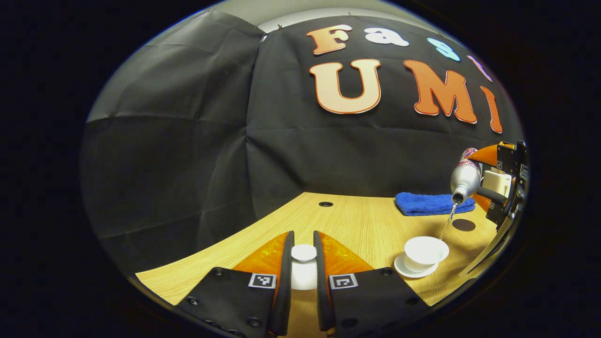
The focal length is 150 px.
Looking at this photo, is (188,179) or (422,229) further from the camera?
(188,179)

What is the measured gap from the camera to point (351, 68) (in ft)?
1.565

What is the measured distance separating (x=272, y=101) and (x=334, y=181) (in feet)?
1.688

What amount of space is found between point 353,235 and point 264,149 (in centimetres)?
56.0

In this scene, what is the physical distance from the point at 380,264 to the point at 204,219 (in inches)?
22.70

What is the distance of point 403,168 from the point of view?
0.501m

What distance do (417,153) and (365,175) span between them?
0.244 m

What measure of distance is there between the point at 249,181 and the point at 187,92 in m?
0.545

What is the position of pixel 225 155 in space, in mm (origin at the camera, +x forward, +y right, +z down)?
(565, -314, -77)

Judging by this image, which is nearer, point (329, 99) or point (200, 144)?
point (200, 144)

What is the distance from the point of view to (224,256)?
205mm

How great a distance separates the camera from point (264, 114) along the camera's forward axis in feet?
2.166

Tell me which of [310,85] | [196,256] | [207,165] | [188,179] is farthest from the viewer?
[310,85]

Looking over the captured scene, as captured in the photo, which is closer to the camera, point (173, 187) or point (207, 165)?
point (173, 187)

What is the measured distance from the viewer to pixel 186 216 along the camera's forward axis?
0.387 metres

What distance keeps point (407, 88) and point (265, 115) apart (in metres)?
0.659

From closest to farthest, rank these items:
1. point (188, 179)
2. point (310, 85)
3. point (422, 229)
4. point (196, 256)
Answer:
point (196, 256)
point (422, 229)
point (188, 179)
point (310, 85)

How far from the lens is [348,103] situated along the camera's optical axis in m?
0.530

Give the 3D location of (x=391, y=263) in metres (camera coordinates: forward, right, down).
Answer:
(0.183, 0.160, 0.185)

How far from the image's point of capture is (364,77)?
466 millimetres

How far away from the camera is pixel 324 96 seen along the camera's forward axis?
0.559m

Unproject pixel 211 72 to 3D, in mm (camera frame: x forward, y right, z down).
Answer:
(393, -366, -457)

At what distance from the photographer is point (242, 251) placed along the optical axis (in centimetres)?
22.9
